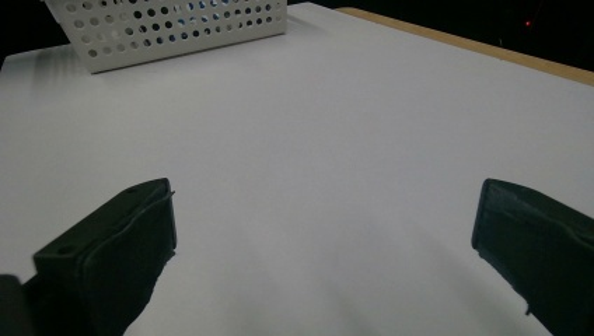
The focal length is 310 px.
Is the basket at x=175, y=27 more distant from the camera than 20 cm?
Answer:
Yes
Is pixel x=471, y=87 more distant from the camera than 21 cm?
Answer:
Yes
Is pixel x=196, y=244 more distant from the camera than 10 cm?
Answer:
Yes
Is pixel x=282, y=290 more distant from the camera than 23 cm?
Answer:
No
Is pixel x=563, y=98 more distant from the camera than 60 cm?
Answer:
No
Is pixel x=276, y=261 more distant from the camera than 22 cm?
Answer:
No
